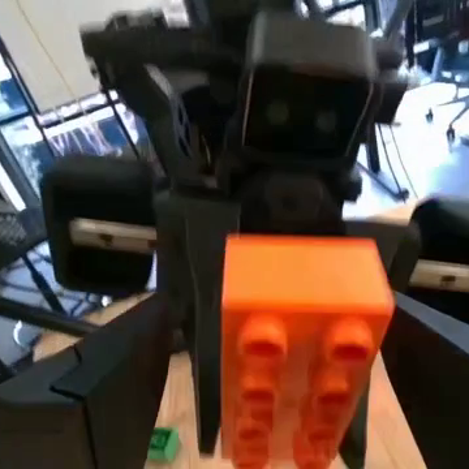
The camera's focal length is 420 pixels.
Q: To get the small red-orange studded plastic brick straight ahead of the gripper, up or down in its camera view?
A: up
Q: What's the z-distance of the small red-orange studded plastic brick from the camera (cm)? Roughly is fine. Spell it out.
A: eight centimetres
